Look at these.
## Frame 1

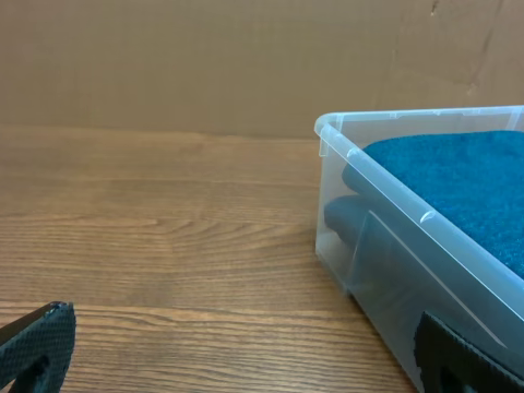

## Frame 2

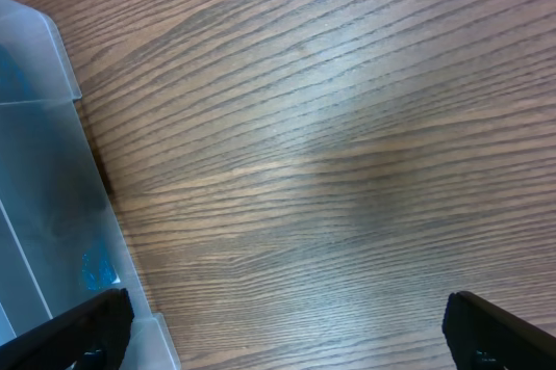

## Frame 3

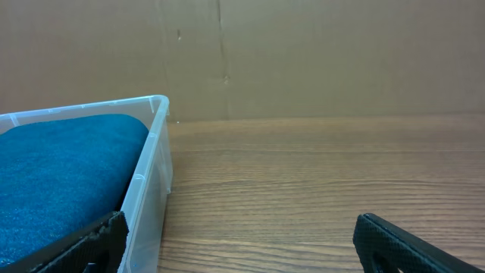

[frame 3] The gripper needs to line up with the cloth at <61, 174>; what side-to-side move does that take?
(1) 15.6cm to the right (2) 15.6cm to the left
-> 2
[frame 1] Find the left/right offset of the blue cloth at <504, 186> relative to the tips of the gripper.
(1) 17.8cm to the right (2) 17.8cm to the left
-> 1
